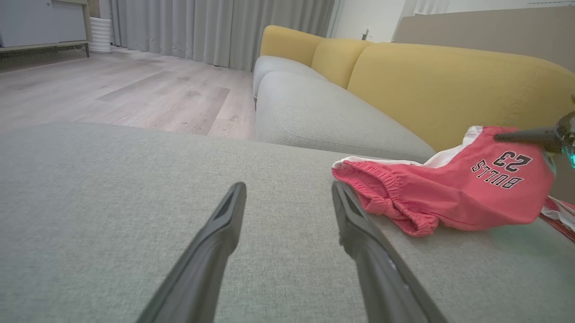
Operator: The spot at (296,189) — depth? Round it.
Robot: 11 inches or so.
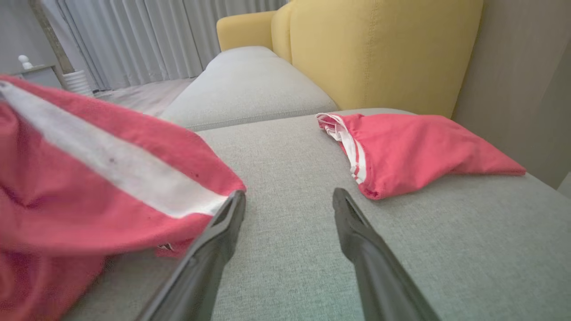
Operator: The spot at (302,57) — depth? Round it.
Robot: 44 inches or so.
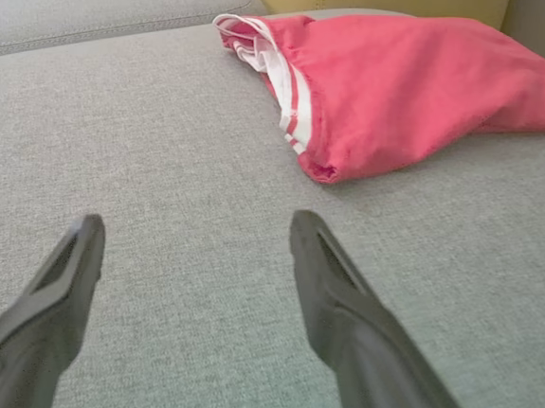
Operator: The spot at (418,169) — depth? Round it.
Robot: 10 inches or so.
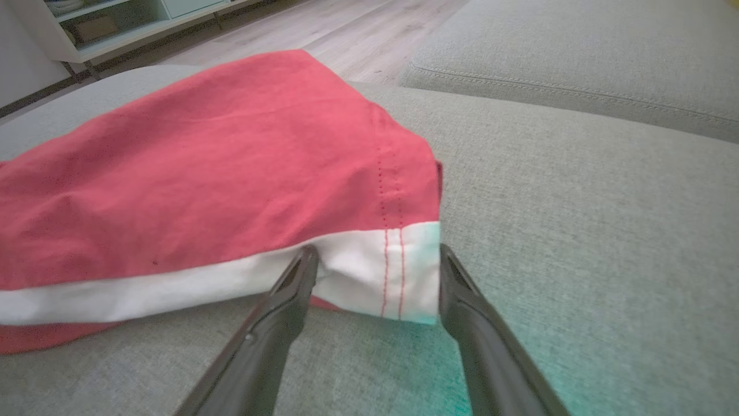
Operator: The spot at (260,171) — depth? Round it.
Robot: 4 inches or so.
